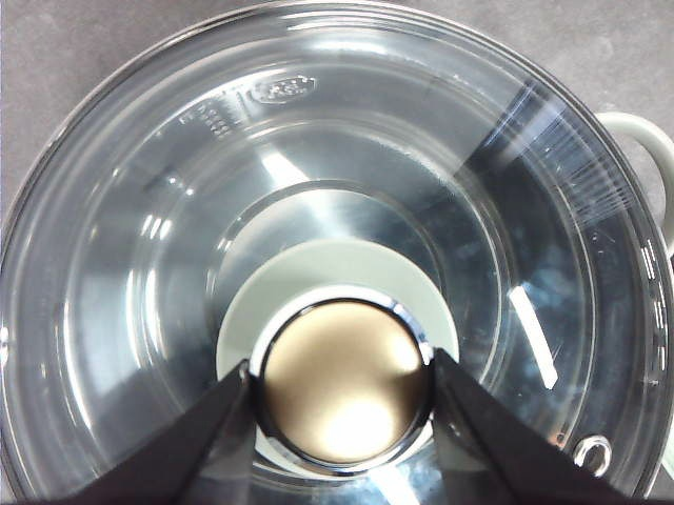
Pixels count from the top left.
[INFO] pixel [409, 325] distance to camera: 11.4 cm
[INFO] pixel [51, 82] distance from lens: 29.6 cm
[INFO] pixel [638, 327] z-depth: 17.9 cm
